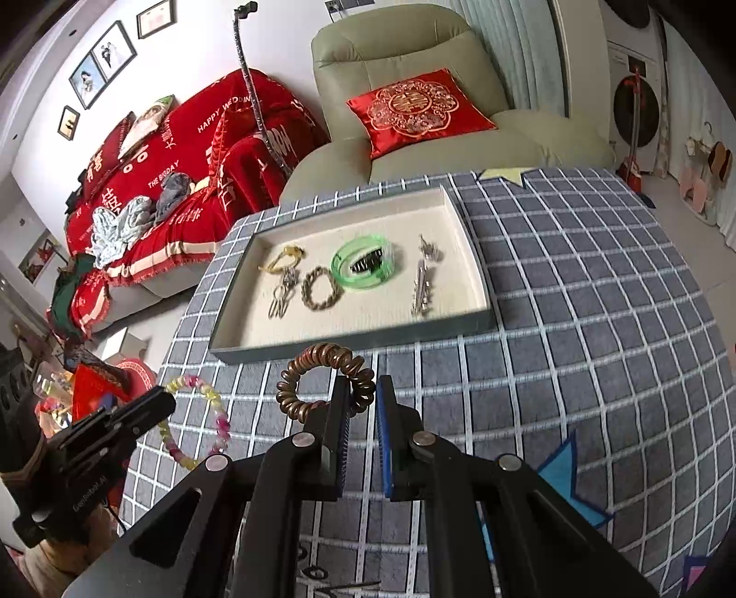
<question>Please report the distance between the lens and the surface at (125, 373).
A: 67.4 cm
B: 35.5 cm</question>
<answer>A: 67.4 cm</answer>
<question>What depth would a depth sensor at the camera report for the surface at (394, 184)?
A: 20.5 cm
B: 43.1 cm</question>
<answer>B: 43.1 cm</answer>
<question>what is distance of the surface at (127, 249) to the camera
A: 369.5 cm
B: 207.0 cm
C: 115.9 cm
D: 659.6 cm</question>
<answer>C: 115.9 cm</answer>
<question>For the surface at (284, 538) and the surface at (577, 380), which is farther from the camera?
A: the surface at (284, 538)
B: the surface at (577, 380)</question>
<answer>B: the surface at (577, 380)</answer>
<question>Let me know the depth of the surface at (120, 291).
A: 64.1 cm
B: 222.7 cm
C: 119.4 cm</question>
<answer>C: 119.4 cm</answer>
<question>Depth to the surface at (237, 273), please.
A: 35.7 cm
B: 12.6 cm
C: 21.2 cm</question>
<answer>A: 35.7 cm</answer>
